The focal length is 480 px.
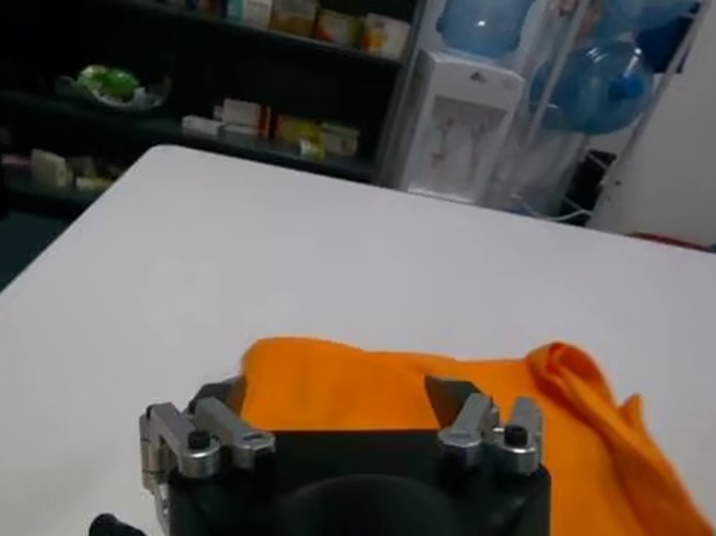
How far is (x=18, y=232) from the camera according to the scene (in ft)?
5.614

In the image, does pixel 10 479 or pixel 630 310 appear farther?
pixel 630 310

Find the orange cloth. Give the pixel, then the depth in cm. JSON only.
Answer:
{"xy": [352, 391], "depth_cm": 30.3}

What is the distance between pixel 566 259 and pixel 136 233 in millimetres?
479

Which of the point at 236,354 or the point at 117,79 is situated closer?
the point at 236,354

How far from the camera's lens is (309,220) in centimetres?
51.9

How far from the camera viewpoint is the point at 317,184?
615 mm

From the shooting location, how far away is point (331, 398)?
0.294 meters

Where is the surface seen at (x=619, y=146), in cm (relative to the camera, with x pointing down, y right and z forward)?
(-48.9, 104.5, 200.9)

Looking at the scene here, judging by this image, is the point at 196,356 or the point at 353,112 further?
the point at 353,112

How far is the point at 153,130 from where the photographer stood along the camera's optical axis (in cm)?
161.3

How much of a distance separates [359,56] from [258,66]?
0.457 m

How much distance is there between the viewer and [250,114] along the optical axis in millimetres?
1771

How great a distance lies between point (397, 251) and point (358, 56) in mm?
1236

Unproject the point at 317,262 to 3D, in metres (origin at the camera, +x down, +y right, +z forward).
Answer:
(-0.005, -0.039, 0.447)

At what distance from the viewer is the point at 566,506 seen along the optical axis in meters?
0.262

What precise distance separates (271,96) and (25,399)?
1.768 meters

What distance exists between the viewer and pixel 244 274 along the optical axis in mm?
402
